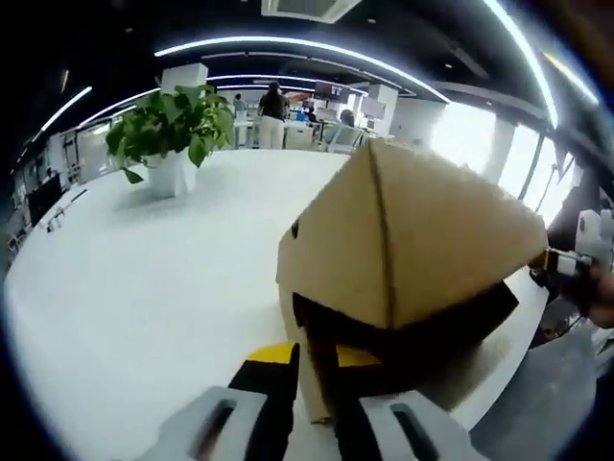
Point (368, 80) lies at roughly 13 feet from the camera.
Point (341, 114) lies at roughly 7 feet from the camera.
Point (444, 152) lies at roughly 11 feet from the camera.
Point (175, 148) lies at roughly 1 foot from the camera.
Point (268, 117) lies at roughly 7 feet from the camera.
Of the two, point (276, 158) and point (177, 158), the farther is point (276, 158).
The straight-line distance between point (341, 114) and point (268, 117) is 3 feet.
